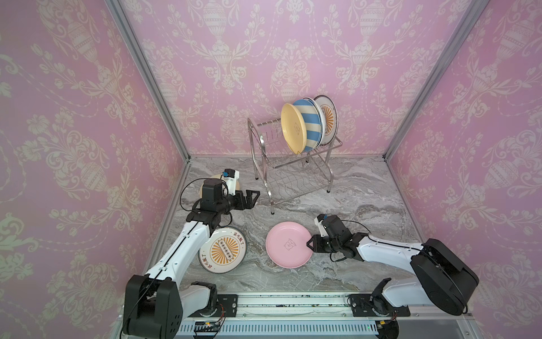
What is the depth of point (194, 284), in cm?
65.5
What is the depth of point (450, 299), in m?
0.420
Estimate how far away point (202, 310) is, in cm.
69.1
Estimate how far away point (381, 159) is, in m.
1.236
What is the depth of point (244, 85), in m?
0.945
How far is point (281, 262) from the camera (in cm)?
84.6
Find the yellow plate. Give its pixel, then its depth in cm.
(294, 131), 86.0 cm
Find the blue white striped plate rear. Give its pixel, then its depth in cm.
(314, 126), 79.0 cm
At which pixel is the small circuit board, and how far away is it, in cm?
(200, 326), 74.5 cm
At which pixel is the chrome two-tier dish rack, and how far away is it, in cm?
(286, 175), 107.6 cm
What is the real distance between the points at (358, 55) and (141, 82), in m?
0.909
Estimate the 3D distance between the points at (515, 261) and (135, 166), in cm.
130.6
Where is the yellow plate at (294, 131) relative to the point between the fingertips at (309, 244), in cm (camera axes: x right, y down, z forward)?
-6.8, -47.3, -2.9
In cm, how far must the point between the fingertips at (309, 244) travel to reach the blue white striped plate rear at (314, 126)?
48.7
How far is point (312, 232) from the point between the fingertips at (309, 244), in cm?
6.9
